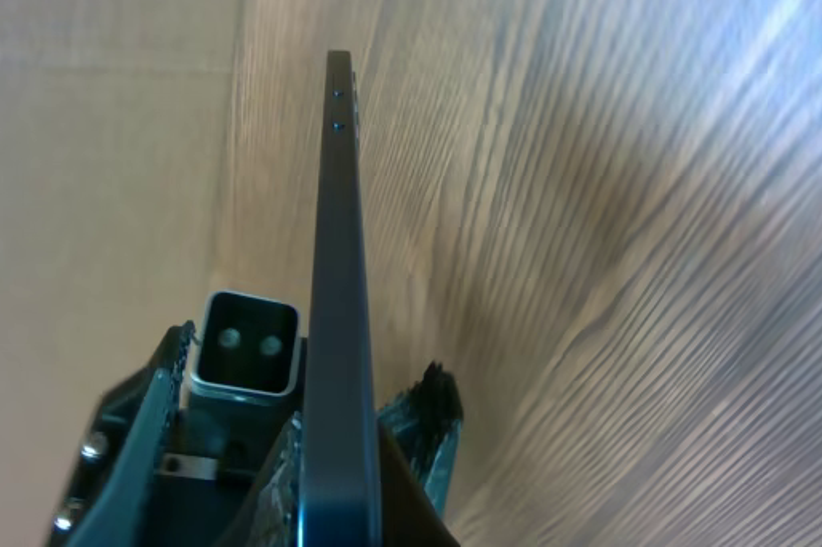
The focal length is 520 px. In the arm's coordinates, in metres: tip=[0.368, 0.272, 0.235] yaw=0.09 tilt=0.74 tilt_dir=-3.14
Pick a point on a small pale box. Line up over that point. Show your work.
Small pale box: at (247, 347)
Going straight down, the gripper lands at: (681, 199)
Gap right in the picture ≈ -0.105 m
Gap up in the picture ≈ -0.045 m
Picture right, in the arm's axes = (cos(yaw), sin(yaw)) = (cos(0.09), sin(0.09)) = (0.996, 0.090)
Picture up, in the arm's axes = (-sin(yaw), cos(yaw)) = (-0.090, 0.996)
Move = gap right × picture right + gap up × picture up = -0.105 × (0.996, 0.090) + (-0.045) × (-0.090, 0.996) = (-0.101, -0.054) m
Target = tip + move = (0.368, 0.272) + (-0.101, -0.054) = (0.267, 0.218) m
Length of the move = √((-0.101)² + (-0.054)²) = 0.115 m
Lined up before the move (within 0.02 m)? 0.115 ≥ 0.02, so no
